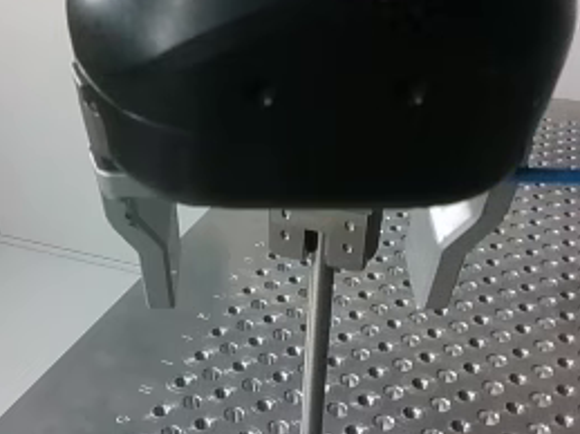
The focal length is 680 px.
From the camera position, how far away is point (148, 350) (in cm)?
32.5

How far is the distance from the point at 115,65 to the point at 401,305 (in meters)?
0.30

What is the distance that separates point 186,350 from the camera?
0.33 meters

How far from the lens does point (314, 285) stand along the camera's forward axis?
217 mm

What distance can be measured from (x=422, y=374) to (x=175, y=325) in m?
0.12

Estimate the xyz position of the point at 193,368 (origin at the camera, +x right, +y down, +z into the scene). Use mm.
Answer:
(-45, 71, 314)

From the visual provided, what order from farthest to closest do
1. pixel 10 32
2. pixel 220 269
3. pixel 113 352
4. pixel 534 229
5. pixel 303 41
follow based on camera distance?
pixel 10 32, pixel 534 229, pixel 220 269, pixel 113 352, pixel 303 41

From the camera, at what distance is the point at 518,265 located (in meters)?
0.40

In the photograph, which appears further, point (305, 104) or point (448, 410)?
point (448, 410)

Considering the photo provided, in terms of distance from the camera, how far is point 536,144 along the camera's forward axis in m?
0.57

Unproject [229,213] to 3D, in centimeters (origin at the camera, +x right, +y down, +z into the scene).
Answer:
(-4.0, -0.2, 45.3)

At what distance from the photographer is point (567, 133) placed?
1.951ft

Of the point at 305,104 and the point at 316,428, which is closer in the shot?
the point at 305,104

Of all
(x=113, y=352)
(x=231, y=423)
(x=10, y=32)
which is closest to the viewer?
(x=231, y=423)

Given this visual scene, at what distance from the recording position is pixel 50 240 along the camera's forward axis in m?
1.64

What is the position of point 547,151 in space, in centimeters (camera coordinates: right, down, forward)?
(20.3, -5.2, 56.0)

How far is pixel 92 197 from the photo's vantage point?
1.53 m

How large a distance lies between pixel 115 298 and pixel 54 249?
25.3 cm

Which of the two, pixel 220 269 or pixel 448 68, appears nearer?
pixel 448 68

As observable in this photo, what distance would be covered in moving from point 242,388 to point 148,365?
0.05 meters

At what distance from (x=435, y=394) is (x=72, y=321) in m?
1.26

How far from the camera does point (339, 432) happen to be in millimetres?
282

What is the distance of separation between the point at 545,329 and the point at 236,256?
173 mm
